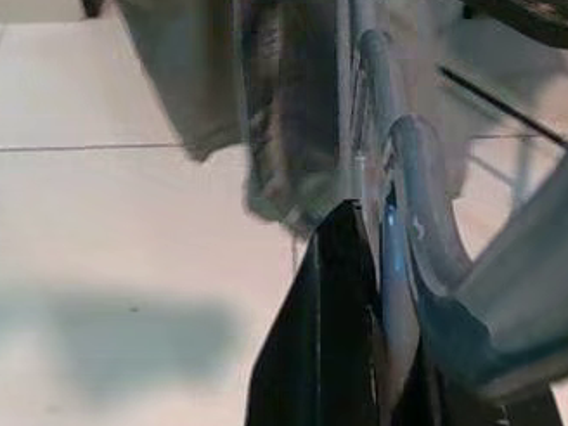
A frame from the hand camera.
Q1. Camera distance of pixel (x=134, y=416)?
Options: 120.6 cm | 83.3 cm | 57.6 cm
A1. 83.3 cm

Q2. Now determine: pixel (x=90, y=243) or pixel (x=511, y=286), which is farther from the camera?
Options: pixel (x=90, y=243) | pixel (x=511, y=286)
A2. pixel (x=90, y=243)

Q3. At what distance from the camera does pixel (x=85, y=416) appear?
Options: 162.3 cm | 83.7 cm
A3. 83.7 cm

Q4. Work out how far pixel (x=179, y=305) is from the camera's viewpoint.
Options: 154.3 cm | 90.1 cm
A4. 90.1 cm

